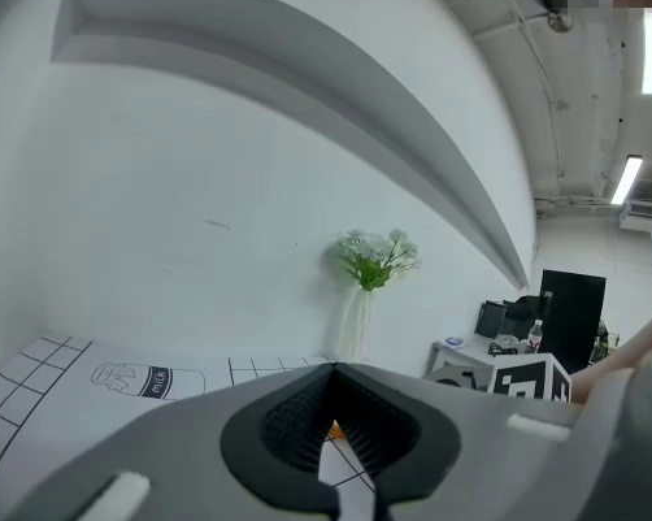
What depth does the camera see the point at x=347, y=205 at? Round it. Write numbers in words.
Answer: Fifty centimetres.
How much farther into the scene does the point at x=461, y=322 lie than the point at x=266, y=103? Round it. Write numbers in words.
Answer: Sixty-five centimetres.
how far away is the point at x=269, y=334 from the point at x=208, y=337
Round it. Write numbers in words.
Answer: Thirteen centimetres.
